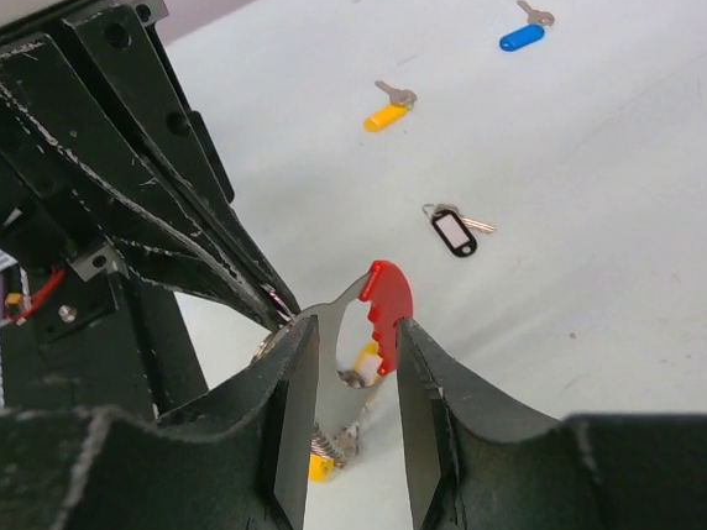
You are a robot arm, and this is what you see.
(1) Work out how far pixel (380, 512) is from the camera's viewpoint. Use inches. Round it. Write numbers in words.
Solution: Twelve inches.
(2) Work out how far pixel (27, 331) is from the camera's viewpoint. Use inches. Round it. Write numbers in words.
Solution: Seventeen inches.
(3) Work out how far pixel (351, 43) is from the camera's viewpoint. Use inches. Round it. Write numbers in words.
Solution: Twenty-one inches.
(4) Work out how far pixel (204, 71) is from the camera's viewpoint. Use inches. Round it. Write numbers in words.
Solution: Twenty-three inches.
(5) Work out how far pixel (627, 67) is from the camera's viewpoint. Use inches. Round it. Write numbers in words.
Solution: Seventeen inches.
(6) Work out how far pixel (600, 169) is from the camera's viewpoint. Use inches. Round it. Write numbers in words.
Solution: Fifteen inches.
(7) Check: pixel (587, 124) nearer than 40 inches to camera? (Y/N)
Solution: Y.
